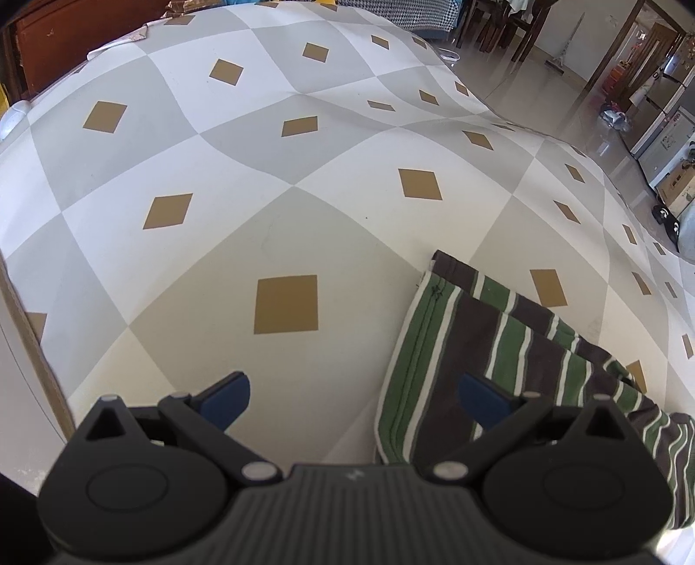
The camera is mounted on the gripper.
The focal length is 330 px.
Which is nearer to us in this shot, pixel 175,208 or pixel 455,117? -> Pixel 175,208.
Tell me which of pixel 109,258 and pixel 395,131 is more distant from the lens. -> Pixel 395,131.
Relative to the camera, is pixel 383,38 nearer than pixel 529,309? -> No.
Can you measure pixel 455,117 to pixel 395,131? -> ~26.9 centimeters.
what is distance of pixel 463,440 to the camera -> ~19.8 centimeters.
What's the length of the vector from pixel 175,208 to pixel 529,309? -> ~34.5 centimeters.
